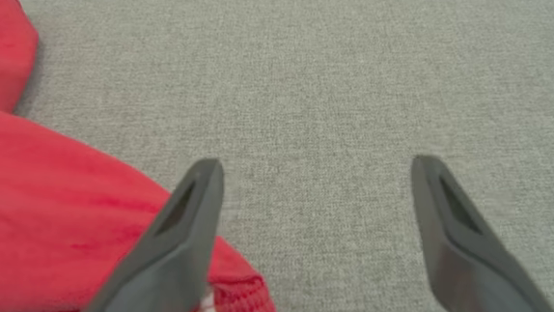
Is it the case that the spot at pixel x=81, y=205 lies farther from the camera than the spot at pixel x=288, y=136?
no

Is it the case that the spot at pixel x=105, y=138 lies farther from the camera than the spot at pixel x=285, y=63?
no

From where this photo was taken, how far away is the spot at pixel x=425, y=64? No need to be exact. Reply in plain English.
The distance from the camera to the spot at pixel x=425, y=64 comes out to 242 millimeters.

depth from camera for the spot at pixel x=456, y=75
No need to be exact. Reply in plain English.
The z-distance from the camera to the spot at pixel x=456, y=75 is 235 millimeters.

